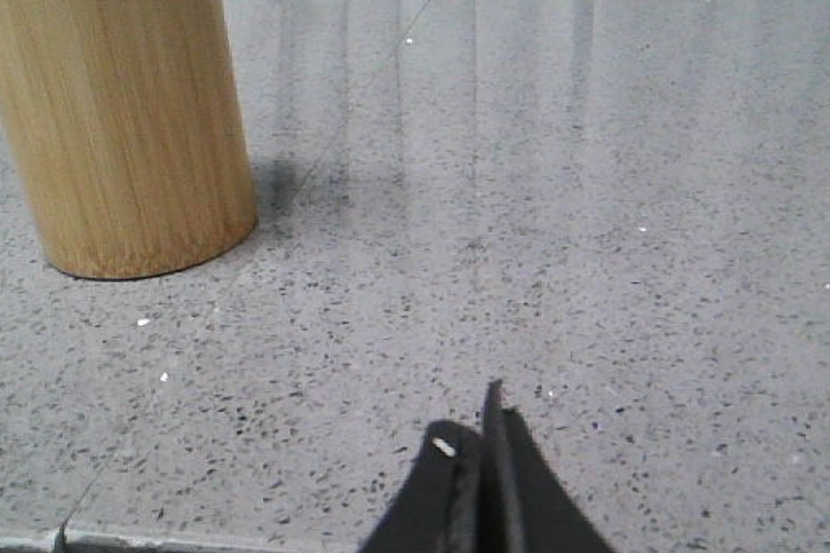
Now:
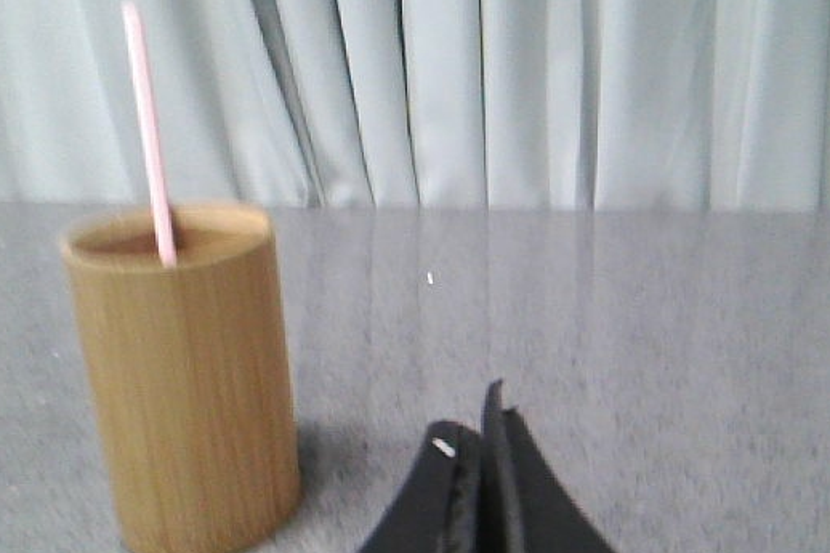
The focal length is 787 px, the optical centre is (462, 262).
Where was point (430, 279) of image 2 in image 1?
[409, 39]
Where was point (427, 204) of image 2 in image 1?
out of view
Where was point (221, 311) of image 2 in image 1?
out of view
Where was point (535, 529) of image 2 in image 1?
on the gripper
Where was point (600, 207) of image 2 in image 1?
out of view
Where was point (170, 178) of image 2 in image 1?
out of view
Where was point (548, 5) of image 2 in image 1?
out of view
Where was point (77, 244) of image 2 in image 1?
out of view
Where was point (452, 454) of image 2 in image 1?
on the gripper
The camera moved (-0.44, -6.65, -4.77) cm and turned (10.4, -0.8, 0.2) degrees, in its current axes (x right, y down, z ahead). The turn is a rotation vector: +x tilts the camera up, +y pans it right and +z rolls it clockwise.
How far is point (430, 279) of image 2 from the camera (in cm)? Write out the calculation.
Match in image 1: (409, 39)
Lens distortion: small
Without the rotation = (409, 39) rotated by (-10.4, 0.8, -0.2) degrees = (421, 188)
Disparity in y = 188 - 279 = -91 px
Pixels from centre = 188 - 262 = -74 px
Depth = (focal length * move down - pixels from centre * move ahead) / disparity = (787 * (-6.65) - (-74) * (-4.77)) / (-91) = (-5233.55 - 352.98) / (-91) = -5586.53 / (-91) = 61.4 cm
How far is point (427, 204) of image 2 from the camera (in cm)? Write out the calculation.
Match in image 1: out of view, so can't triangulate
Estimated depth: about 82.0 cm
